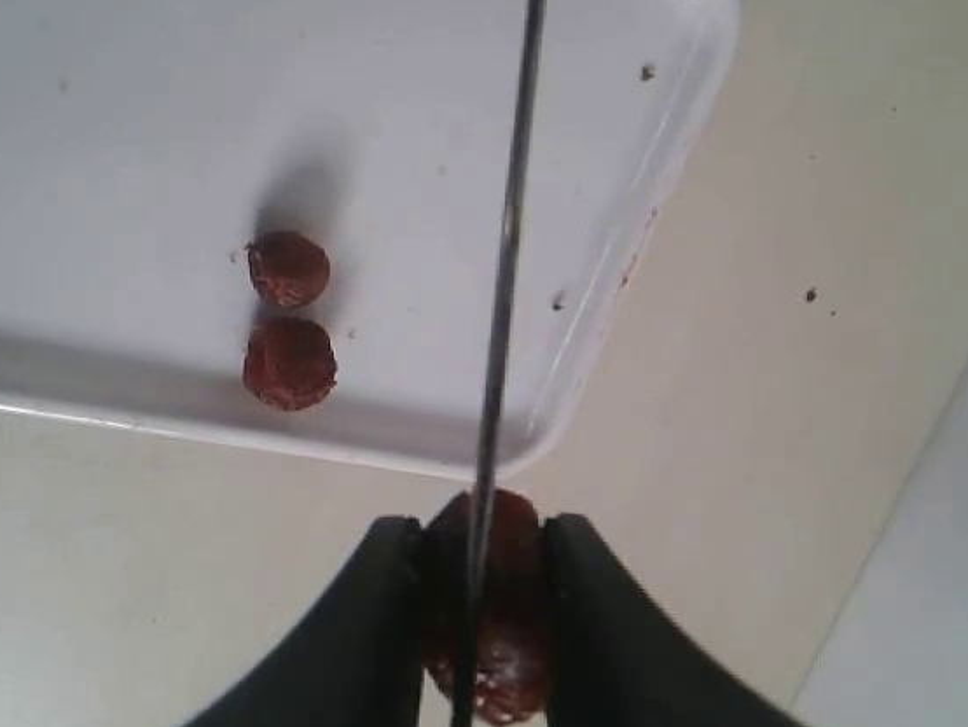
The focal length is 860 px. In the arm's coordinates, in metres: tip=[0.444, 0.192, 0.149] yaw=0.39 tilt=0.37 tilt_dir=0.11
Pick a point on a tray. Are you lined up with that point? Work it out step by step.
Tray: pixel (130, 112)
Going straight down, the gripper lands at: (485, 582)
Error right in the image: about -0.038 m
Error up in the image: about 0.033 m
Image right, in the arm's axes = (cos(yaw), sin(yaw)) = (cos(0.39), sin(0.39)) = (0.925, 0.380)
Image up, in the arm's axes = (-sin(yaw), cos(yaw)) = (-0.380, 0.925)
Move = error right * image right + error up * image up = -0.038 * (0.925, 0.380) + 0.033 * (-0.380, 0.925) = (-0.048, 0.016) m
New position = tip + move = (0.444, 0.192) + (-0.048, 0.016) = (0.396, 0.208) m
Distance to move = sqrt((-0.048)^2 + 0.016^2) = 0.051 m
Lined up (within 0.02 m)? 0.051 >= 0.02, so no
